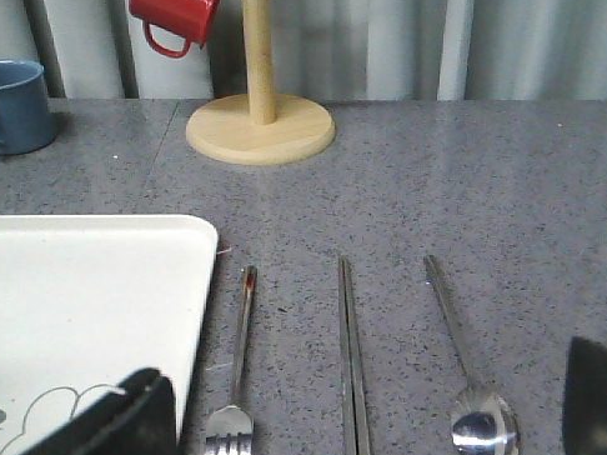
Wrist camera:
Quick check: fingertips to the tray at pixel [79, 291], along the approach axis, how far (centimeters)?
about 28.1 cm
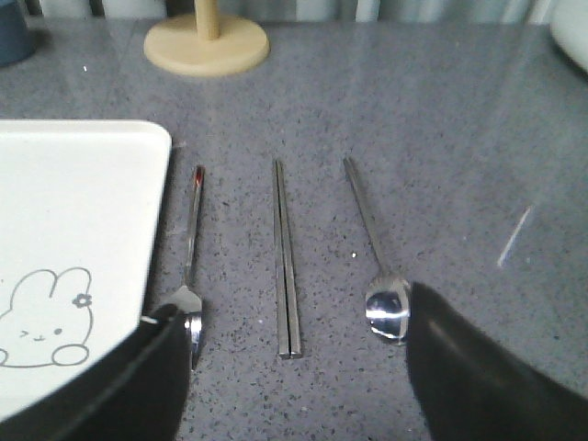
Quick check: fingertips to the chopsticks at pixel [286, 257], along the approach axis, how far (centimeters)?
about 19.9 cm
